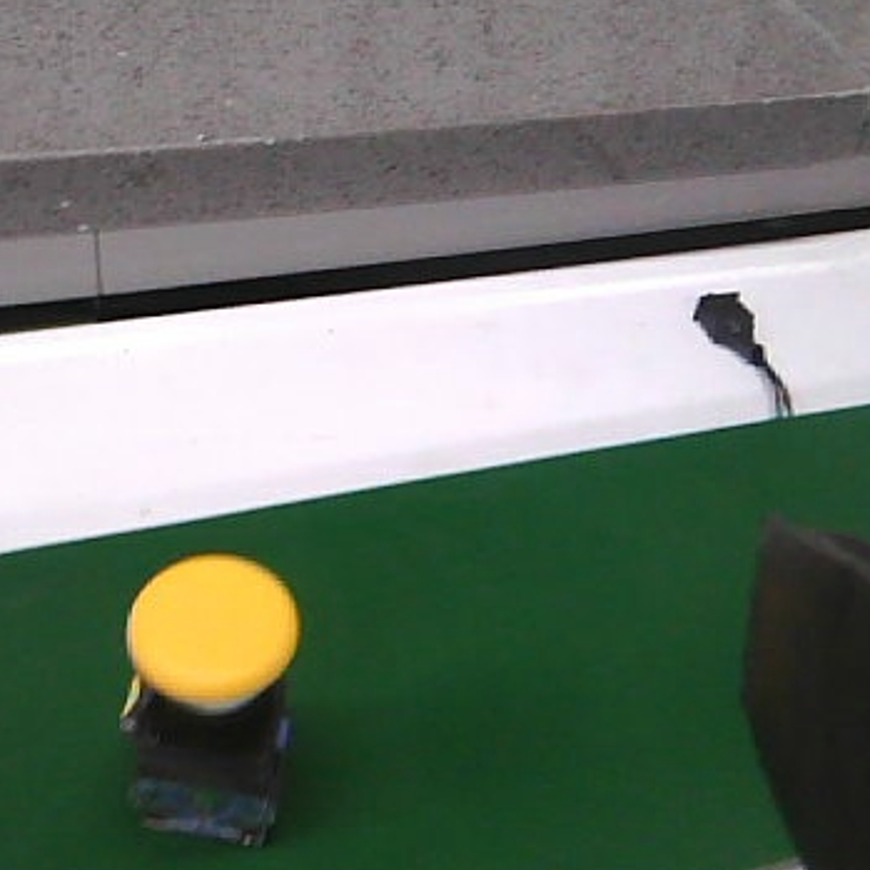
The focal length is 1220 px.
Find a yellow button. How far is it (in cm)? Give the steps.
Pixel: (213, 626)
Edge pixels: (128, 631), (297, 631)
Apparent size = 297 - 128 = 169 px
Physical size ~ 3.9 cm
Depth = focal length * physical size / apparent size = 1220 * 3.9 / 169 = 28.2 cm
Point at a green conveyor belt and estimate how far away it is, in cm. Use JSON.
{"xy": [522, 756], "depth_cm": 34.2}
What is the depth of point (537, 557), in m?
0.396
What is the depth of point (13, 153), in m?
0.497
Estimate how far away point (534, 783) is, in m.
0.336
